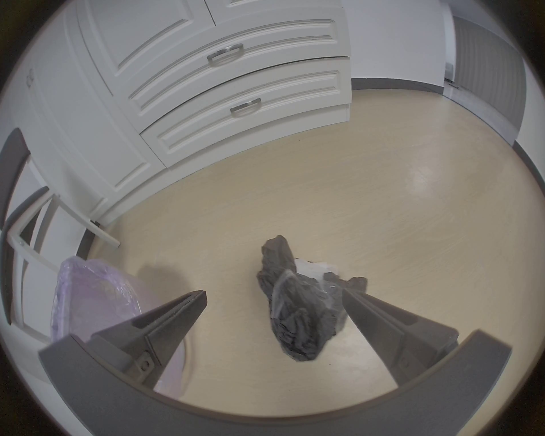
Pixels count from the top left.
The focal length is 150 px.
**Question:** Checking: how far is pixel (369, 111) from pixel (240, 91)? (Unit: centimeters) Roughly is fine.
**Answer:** 62 centimeters

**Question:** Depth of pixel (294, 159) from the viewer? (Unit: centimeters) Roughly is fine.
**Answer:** 45 centimeters

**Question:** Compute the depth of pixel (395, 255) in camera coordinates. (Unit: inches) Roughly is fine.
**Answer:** 9 inches

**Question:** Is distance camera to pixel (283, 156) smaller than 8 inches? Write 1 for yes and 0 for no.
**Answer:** 0

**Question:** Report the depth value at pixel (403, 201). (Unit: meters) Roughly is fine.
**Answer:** 0.27 meters

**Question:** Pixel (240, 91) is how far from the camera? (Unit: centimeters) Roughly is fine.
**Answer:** 38 centimeters

